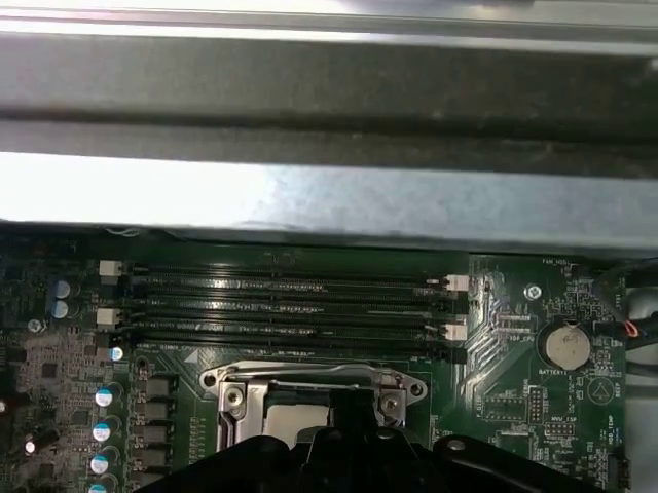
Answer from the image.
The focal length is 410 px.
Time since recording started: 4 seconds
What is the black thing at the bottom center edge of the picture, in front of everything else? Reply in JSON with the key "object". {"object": "robot gripper"}
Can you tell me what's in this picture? A black gripper reaches over a green computer motherboard with memory slots and a processor socket, with a wide metal bar across the top of the view.
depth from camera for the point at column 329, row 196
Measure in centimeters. 3.9 cm
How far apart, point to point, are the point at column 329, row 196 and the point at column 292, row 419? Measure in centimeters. 15.8 cm
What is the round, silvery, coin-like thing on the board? A coin cell battery
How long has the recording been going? 4 seconds
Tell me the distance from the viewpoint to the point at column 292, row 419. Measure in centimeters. 17.6 cm
